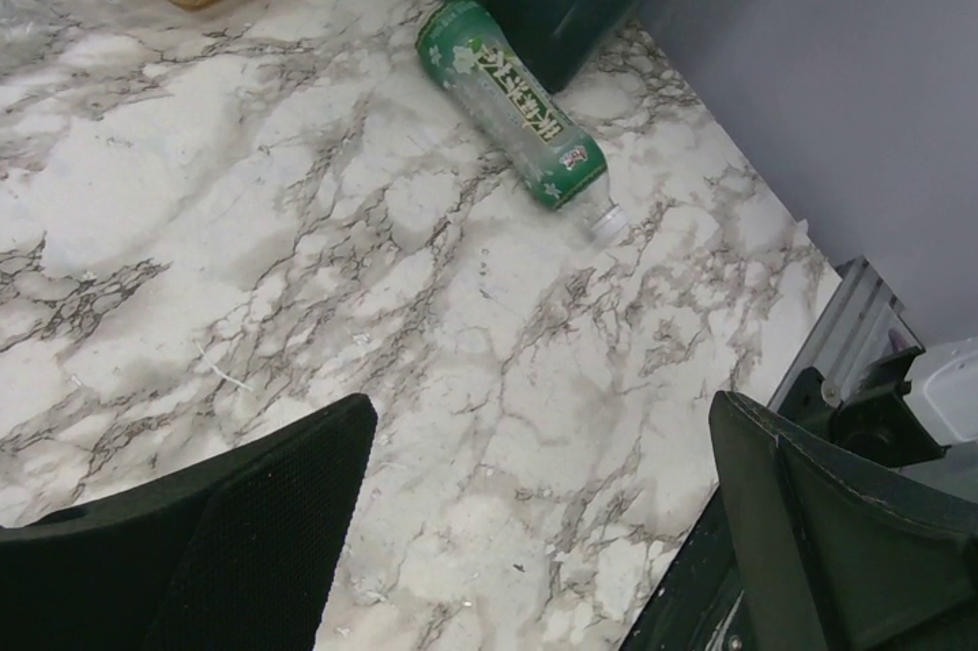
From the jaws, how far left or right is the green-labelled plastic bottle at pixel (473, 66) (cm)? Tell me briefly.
Estimate: 6.3 centimetres to the left.
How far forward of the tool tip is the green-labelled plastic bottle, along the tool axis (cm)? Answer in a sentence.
The green-labelled plastic bottle is 36.3 centimetres ahead.
